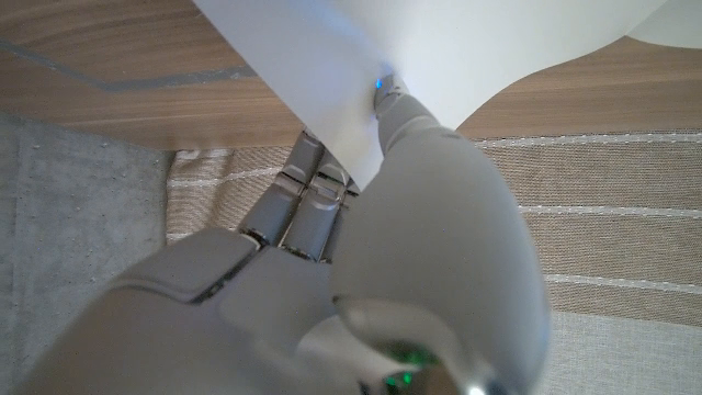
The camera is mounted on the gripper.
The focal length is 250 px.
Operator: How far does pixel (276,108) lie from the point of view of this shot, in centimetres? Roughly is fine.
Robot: It's about 32 centimetres away.
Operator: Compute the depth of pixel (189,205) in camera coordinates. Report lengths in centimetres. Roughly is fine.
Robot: Maybe 55 centimetres.
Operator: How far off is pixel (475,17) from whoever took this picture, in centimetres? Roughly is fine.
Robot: 16 centimetres or so.
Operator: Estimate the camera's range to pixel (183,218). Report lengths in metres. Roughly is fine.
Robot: Close to 0.55 metres.
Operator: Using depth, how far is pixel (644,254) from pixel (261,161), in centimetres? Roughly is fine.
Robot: Just about 68 centimetres.
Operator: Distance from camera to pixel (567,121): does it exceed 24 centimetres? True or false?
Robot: true
